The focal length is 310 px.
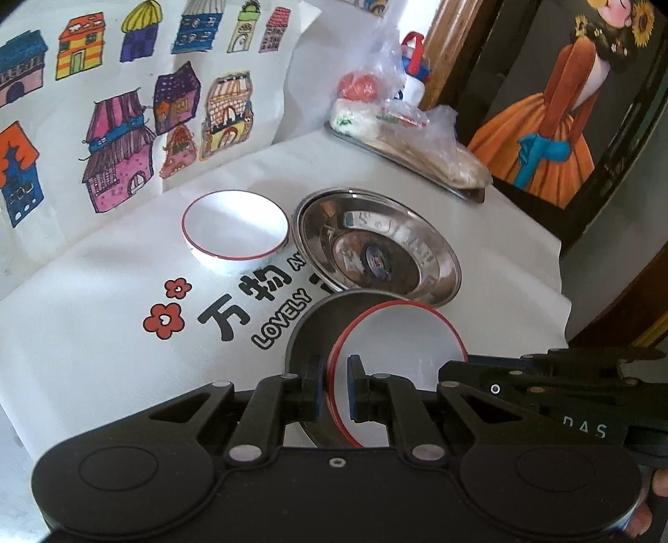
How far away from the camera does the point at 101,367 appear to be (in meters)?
0.17

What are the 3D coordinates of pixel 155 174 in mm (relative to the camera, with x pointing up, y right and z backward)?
(121, -193, -275)

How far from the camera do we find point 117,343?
184mm

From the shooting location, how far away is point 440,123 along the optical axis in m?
0.48

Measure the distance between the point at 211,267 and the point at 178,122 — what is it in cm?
16.8

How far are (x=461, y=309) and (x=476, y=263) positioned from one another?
0.322ft

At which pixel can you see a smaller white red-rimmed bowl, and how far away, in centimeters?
(236, 228), 28.4 centimeters

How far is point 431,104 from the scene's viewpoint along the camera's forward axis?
0.58 m

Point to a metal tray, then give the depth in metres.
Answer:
(472, 194), 0.490 metres

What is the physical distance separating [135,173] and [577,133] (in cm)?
128.6

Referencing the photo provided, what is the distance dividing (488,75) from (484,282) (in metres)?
0.72

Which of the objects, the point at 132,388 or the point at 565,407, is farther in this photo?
the point at 132,388

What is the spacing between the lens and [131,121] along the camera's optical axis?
0.20 metres

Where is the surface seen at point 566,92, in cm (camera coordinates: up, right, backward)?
(64.8, 76.1, -66.2)

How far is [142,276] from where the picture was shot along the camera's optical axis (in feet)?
0.74

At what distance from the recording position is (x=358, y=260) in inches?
11.88

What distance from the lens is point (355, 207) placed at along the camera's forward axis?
0.33 m

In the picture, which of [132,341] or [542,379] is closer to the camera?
[542,379]

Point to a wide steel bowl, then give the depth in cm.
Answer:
[418,242], 33.2 cm

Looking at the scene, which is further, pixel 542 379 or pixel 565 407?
pixel 542 379

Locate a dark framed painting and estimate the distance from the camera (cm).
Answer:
(555,105), 70.7 cm
